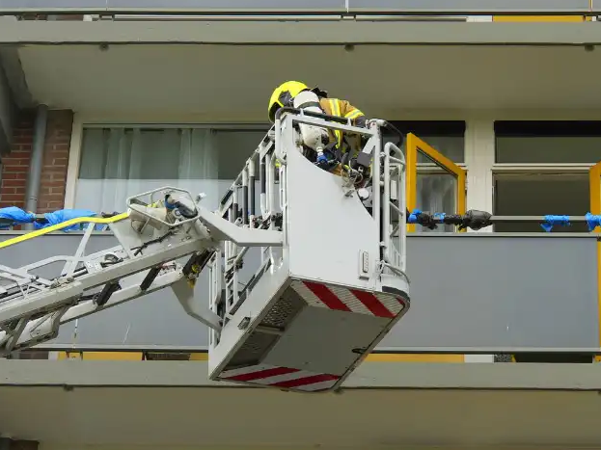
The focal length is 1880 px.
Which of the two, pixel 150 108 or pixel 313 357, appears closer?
pixel 313 357

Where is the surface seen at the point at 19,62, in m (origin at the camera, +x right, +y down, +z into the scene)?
(-2.33, -1.35, 15.70)

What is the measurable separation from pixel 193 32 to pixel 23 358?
3.02 m

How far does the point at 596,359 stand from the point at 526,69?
2.56m

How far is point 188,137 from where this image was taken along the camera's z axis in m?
16.4

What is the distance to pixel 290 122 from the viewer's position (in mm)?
10793

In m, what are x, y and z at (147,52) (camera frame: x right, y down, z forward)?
(-1.26, -1.42, 15.54)

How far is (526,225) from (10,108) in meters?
4.52

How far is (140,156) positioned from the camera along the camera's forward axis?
16348mm

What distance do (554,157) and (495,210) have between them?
0.70 meters

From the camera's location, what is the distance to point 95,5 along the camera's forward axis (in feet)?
50.8

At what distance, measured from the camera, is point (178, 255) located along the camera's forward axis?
35.3 feet

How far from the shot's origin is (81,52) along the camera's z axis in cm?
1556

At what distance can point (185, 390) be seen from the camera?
14124 mm

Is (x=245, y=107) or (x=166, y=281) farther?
(x=245, y=107)

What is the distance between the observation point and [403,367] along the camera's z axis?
14.0 meters

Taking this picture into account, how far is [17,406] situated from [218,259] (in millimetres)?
3423

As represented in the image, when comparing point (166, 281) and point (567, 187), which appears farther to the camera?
point (567, 187)

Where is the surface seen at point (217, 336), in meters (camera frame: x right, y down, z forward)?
(-0.50, 0.68, 11.36)

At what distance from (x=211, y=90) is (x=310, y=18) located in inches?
41.1

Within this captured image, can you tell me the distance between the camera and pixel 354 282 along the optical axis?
10283 mm
